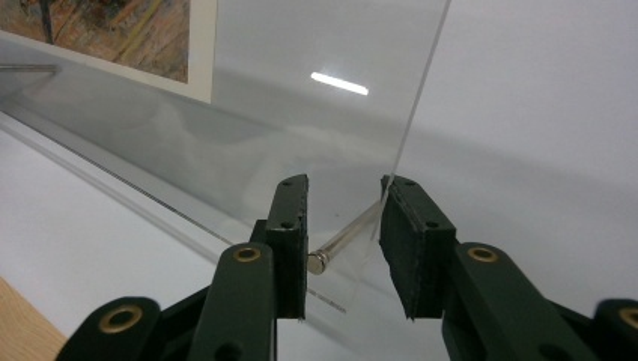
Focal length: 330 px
Input: What's the z-distance of the point at <255, 285> from the camera? Roughly is fine. Tell me briefly.
Output: That's 60 millimeters.
Input: Identify the one closer to the camera: the point at <173, 294> or the point at <458, 122>. Tell me briefly.
Output: The closer one is the point at <173, 294>.
Input: How much distance separates the camera from the point at <62, 333>? Roughly is fine. Tell me briefly.
Output: Its depth is about 153 millimeters.
Input: In this photo, does the point at <176, 283> lie less than 70 millimeters from the point the shot was taken from?
Output: no
